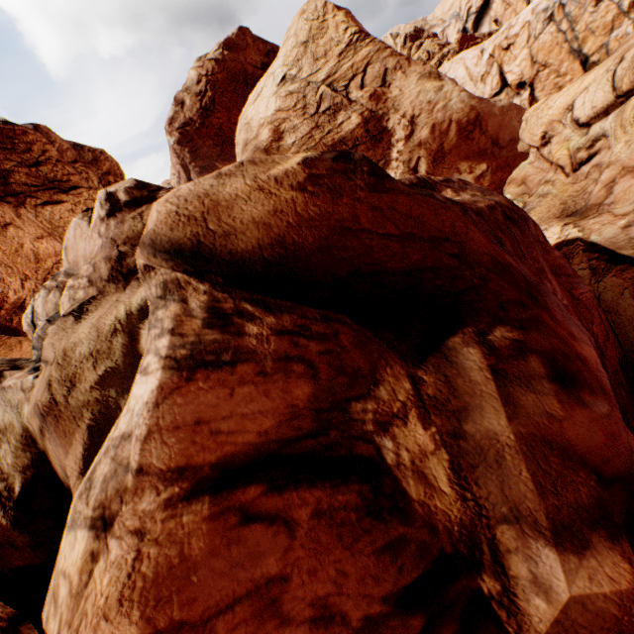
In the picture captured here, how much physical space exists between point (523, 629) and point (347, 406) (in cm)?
303

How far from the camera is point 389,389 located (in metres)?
4.62

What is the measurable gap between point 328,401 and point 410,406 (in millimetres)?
1168

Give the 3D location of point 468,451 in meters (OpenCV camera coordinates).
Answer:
(1.98, 1.76, 4.16)

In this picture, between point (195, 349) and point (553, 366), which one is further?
point (553, 366)

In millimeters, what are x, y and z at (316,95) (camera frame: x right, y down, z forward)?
(-45, -20069, 28734)

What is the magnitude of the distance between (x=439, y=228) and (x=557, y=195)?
18625 mm

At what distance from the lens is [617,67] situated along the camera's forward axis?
14109 millimetres

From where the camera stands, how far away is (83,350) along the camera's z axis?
19.0 ft

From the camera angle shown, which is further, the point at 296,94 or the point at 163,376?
the point at 296,94

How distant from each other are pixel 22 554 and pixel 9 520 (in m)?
0.73

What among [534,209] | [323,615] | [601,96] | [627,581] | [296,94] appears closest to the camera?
[323,615]

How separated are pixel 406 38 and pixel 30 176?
80359 mm

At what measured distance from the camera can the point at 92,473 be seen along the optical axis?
349 centimetres

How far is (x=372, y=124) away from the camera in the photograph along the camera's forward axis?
91.9ft

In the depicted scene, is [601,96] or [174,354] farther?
[601,96]

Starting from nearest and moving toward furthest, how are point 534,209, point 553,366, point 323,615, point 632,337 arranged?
point 323,615, point 553,366, point 632,337, point 534,209

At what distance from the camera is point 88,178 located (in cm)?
2722

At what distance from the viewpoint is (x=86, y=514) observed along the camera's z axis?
320cm

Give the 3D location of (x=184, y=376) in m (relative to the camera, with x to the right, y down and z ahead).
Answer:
(-1.71, 0.77, 4.09)

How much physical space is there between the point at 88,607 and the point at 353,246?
16.1 ft

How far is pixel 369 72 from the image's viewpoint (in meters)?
29.4

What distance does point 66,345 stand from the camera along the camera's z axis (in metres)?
5.92
